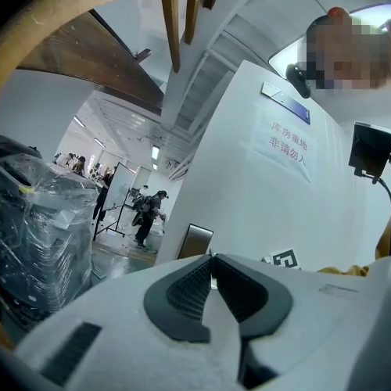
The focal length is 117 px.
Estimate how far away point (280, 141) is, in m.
0.366
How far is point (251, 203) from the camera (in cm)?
34.1
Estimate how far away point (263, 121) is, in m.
0.362
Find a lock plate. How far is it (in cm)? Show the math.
Location: (195, 240)
Edge pixels: (184, 240), (208, 249)
Size in pixels = sqrt((208 - 184)^2 + (249 - 240)^2) = 26 px
Real size ≈ 7.0 cm
Depth = focal length * real size / size in pixels = 117 * 7.0 / 26 = 31.5 cm
